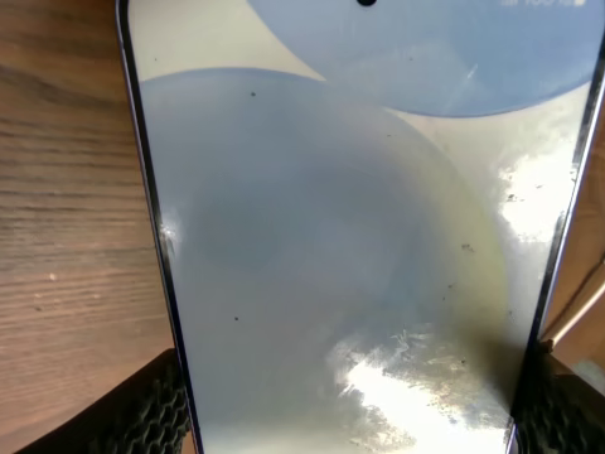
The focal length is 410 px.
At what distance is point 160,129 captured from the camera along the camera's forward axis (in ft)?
0.230

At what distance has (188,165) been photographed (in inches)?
2.81

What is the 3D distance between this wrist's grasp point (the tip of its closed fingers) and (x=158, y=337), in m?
0.140

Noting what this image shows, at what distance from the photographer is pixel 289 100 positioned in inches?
2.60

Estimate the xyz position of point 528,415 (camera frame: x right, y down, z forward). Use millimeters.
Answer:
(53, 44, 91)

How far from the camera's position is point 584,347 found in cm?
72.7

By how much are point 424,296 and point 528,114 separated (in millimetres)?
38

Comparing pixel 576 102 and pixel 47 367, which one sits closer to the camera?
pixel 576 102

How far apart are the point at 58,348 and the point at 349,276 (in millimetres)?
164

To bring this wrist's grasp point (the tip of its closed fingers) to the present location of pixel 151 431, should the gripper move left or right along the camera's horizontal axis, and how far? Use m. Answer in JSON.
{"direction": "left", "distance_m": 0.038}

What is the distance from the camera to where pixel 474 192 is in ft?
0.230

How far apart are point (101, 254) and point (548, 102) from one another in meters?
0.163

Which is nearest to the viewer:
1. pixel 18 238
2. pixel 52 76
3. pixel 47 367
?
pixel 52 76

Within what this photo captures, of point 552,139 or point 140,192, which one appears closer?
point 552,139

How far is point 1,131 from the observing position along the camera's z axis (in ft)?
0.435

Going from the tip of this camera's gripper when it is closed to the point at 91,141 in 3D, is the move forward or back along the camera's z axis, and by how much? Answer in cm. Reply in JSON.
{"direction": "forward", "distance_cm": 5.0}

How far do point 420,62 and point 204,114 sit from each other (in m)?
0.035

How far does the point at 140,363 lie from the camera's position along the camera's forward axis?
21.3 centimetres

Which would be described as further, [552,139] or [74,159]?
[74,159]

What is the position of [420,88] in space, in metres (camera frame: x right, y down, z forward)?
(0.019, -0.022, 0.063)

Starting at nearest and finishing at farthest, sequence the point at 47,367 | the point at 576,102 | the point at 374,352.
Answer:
the point at 576,102
the point at 374,352
the point at 47,367

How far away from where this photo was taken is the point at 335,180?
0.071 meters

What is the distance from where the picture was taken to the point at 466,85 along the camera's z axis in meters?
0.062

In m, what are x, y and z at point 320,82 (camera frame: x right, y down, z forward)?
(0.003, -0.023, 0.064)

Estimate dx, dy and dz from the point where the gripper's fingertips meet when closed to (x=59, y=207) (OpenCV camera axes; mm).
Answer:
(-93, -41, 58)

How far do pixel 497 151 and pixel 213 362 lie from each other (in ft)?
0.223

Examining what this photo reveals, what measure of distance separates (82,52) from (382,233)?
0.113 metres
